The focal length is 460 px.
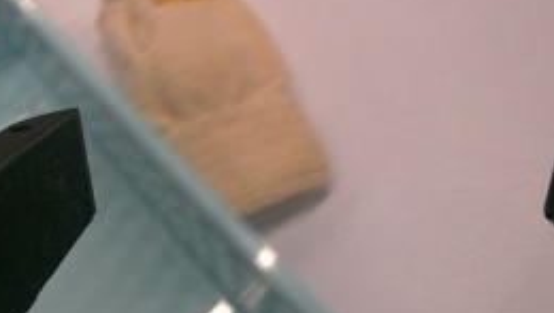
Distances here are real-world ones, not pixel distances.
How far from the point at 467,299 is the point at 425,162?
71 mm

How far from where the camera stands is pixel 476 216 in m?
0.227

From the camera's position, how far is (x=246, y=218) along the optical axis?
22.6 cm

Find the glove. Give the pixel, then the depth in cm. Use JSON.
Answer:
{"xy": [216, 96], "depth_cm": 22.9}

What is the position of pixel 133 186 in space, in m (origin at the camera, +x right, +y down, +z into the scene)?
(-0.069, 0.014, 0.224)

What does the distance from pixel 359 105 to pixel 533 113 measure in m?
0.100

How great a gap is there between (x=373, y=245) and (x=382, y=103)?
0.280 feet

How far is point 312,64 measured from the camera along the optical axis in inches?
10.87

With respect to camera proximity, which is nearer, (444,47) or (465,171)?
(465,171)

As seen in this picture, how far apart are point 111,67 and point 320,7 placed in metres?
0.138

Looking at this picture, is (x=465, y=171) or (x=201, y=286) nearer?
(x=201, y=286)

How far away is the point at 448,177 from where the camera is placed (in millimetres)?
237

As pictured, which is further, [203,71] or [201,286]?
[203,71]

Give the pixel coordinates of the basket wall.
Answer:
(190, 226)

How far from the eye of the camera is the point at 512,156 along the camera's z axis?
244 mm

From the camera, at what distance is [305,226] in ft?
0.734

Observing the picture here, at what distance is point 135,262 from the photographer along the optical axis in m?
0.212

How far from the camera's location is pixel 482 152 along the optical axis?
24.5 centimetres

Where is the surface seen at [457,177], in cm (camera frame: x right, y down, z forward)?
(9.3, 1.1, 23.7)
